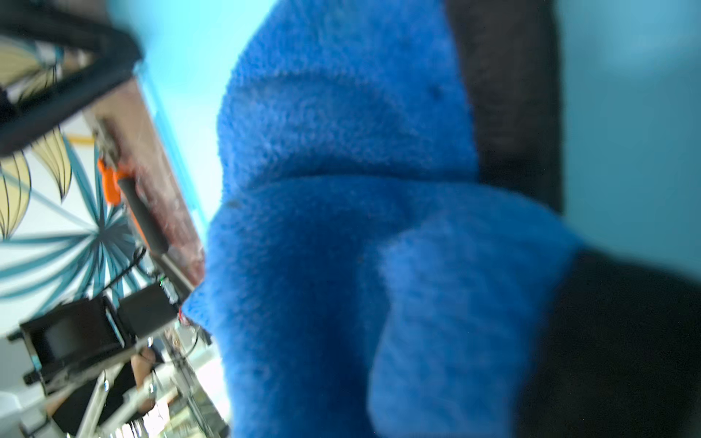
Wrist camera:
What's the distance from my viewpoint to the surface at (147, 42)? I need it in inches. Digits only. 5.2
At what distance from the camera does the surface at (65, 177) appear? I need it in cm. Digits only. 47.7
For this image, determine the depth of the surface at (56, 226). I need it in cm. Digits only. 48.4
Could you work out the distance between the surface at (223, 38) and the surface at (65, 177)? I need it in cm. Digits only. 63.5
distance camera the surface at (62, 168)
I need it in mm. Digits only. 471
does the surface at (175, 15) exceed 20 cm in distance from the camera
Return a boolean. false
